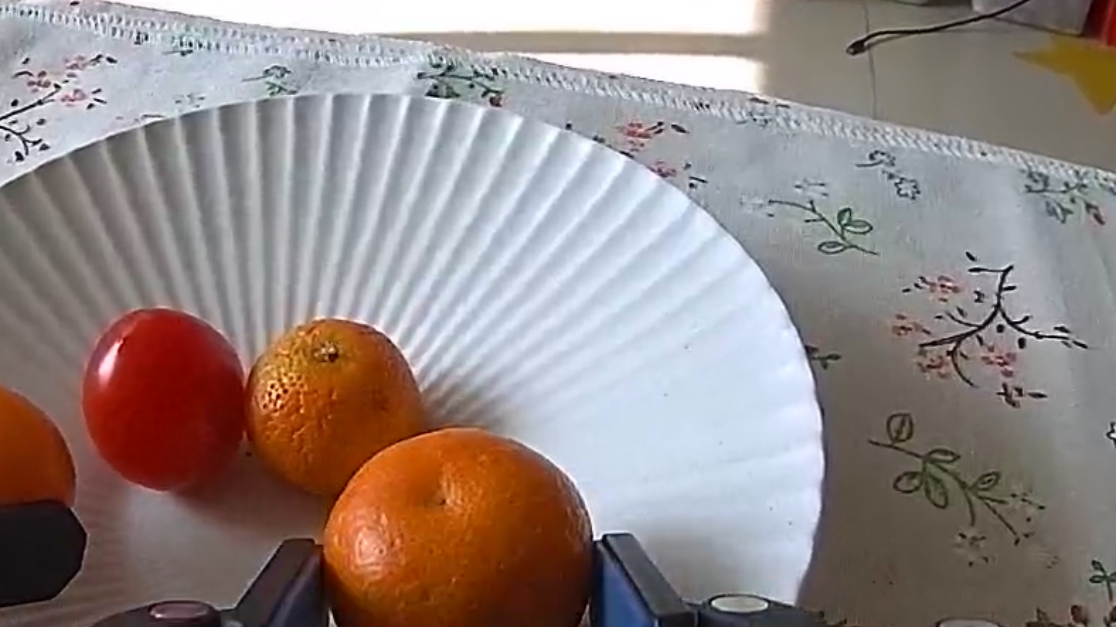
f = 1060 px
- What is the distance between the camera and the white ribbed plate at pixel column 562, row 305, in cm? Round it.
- 22 cm
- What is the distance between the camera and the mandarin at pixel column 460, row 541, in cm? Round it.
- 13 cm
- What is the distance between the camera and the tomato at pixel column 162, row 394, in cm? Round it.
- 20 cm
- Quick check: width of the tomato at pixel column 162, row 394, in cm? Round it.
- 3 cm
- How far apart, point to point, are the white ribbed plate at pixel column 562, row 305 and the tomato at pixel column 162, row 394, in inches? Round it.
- 3 in
